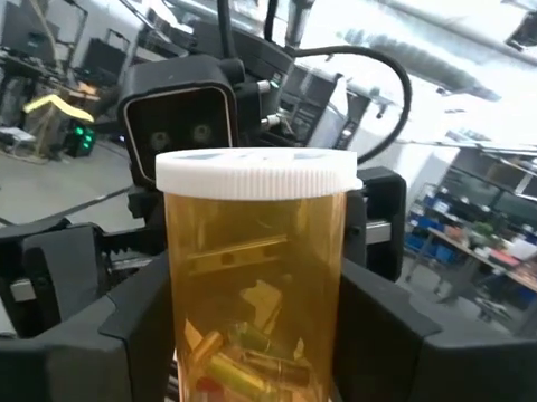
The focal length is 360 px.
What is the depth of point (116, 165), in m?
5.05
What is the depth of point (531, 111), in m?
4.37
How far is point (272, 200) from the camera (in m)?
0.07
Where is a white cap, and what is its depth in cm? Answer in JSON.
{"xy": [227, 173], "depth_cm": 6.9}
